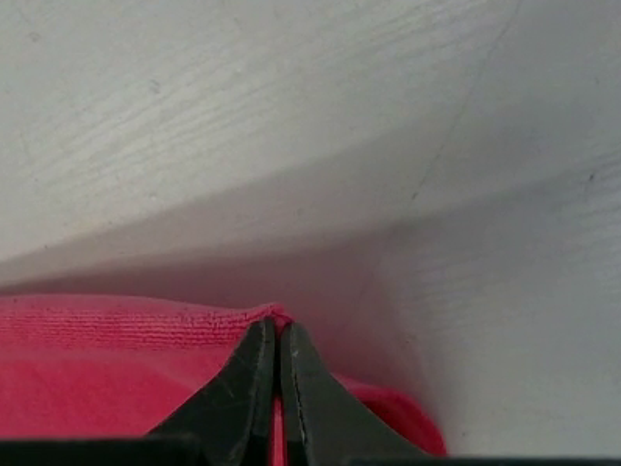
in the picture how much farther away the surface at (55,404) is than the surface at (294,243)
A) 5 cm B) 1 cm C) 3 cm
Answer: A
Can you tell how far the surface at (562,103) is from the camera?
A) 17 cm B) 7 cm C) 11 cm
Answer: A
What's the depth to the surface at (21,128)?
A) 22 cm B) 12 cm
Answer: A
Camera distance of the surface at (537,173)?
A) 9 cm B) 18 cm
Answer: B
Distance of the surface at (47,337) relative to the surface at (55,404)?
A) 4 cm B) 8 cm C) 2 cm
Answer: A
Looking at this photo, what's the depth of the surface at (47,337)?
A) 24 cm B) 6 cm C) 12 cm D) 3 cm
Answer: A
I'd like the distance from the camera to the surface at (125,130).
A) 5 cm B) 21 cm C) 10 cm
Answer: B
